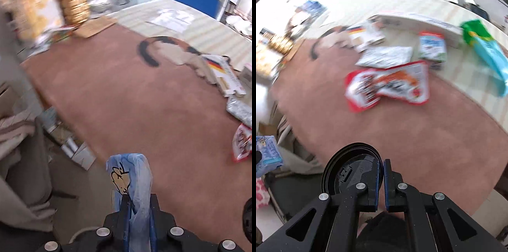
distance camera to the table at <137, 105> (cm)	33
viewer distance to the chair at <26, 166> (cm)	57
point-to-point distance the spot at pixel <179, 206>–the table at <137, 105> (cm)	20
